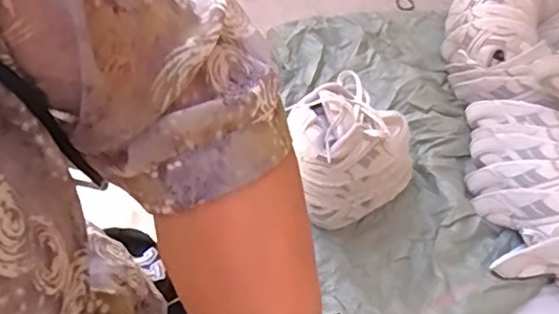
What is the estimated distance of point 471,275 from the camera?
80.9 cm

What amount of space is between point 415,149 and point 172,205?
775 millimetres

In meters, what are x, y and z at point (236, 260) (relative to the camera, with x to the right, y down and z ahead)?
(-0.018, 0.045, 0.245)

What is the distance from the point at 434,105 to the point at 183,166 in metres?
0.824

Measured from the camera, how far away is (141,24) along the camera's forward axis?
228 millimetres

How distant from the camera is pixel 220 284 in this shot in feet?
0.816

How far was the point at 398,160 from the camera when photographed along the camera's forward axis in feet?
2.802

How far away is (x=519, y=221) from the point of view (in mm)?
818

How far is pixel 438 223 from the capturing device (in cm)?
89.3

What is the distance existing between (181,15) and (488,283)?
2.297 feet

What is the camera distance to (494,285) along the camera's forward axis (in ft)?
2.585

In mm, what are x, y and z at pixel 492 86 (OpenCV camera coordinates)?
(390, -130, 979)

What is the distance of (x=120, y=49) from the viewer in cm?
22.6

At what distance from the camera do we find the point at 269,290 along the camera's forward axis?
245 mm

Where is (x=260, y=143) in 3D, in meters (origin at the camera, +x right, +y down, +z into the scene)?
(-0.008, -0.007, 0.254)

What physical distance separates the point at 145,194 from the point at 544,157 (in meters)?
0.730

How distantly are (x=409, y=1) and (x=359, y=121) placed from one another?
2.079ft

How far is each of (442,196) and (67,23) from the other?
0.780 meters
